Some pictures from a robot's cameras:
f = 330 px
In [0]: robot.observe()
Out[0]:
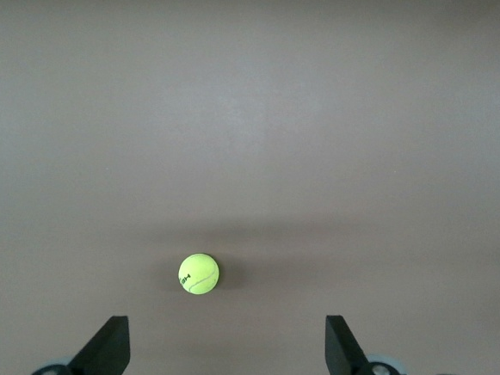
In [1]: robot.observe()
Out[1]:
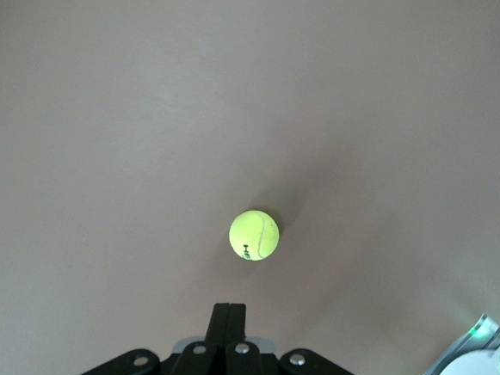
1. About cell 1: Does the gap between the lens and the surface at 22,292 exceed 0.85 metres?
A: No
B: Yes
A: No
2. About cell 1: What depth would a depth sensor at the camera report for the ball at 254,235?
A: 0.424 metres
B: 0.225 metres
A: 0.424 metres
